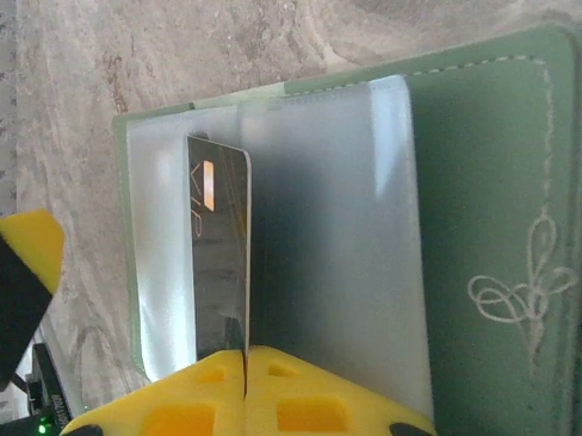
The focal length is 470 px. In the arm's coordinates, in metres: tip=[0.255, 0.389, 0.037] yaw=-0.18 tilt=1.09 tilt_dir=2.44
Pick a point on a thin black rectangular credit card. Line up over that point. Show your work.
Thin black rectangular credit card: pixel (218, 167)
Spot straight below the gripper: (298, 360)
Offset right in the picture ≈ -0.010 m
Offset up in the picture ≈ 0.042 m
Picture right, in the arm's axes = (cos(yaw), sin(yaw)) = (cos(-0.18), sin(-0.18)) = (0.984, -0.179)
Picture up, in the arm's axes = (-sin(yaw), cos(yaw)) = (0.179, 0.984)
Move = offset right * picture right + offset up * picture up = -0.010 * (0.984, -0.179) + 0.042 * (0.179, 0.984) = (-0.002, 0.043) m
Target = tip + move = (0.255, 0.389) + (-0.002, 0.043) = (0.253, 0.432) m
Length of the move = sqrt((-0.002)^2 + 0.043^2) = 0.043 m
Lined up before moving (within 0.02 m)? 0.043 >= 0.02, so no
